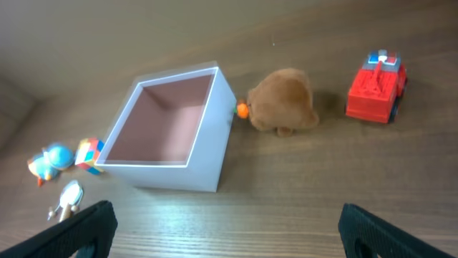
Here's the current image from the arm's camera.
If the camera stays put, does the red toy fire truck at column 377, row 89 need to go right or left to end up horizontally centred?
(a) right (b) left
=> b
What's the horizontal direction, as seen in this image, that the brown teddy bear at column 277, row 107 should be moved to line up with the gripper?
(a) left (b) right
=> a
